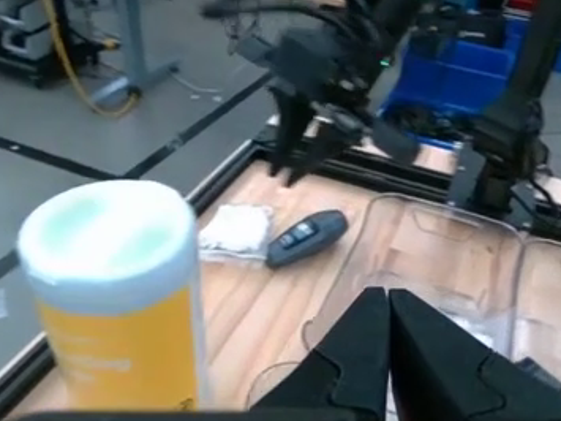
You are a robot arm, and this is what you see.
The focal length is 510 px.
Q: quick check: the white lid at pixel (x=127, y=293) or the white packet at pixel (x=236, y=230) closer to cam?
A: white lid
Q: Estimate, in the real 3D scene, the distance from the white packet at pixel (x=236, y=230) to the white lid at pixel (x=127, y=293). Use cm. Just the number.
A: 35.3
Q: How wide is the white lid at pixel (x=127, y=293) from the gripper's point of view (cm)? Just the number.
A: 10.2
